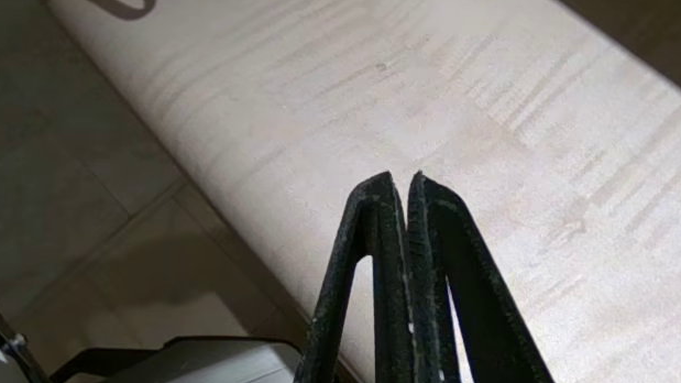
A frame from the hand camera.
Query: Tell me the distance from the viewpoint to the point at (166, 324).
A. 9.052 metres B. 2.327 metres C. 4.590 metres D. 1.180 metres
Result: D. 1.180 metres
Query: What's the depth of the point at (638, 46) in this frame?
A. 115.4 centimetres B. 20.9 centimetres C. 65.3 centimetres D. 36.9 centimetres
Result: D. 36.9 centimetres
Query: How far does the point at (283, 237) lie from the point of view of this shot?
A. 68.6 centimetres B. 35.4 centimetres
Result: B. 35.4 centimetres
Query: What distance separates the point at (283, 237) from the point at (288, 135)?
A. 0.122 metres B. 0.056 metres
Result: B. 0.056 metres
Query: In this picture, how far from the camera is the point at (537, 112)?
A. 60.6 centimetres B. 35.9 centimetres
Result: B. 35.9 centimetres
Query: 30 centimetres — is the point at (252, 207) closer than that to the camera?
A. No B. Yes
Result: A. No
